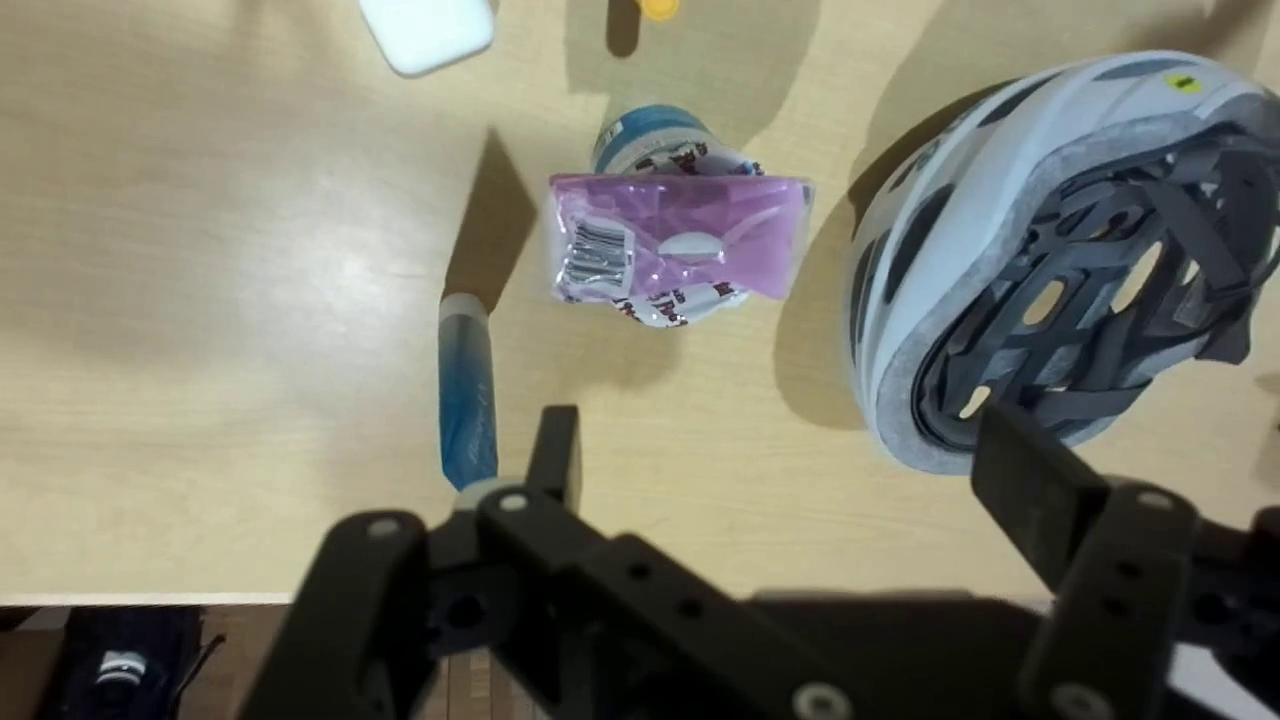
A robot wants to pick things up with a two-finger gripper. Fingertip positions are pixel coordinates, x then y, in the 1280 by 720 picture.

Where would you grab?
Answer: [[669, 298], [673, 119]]

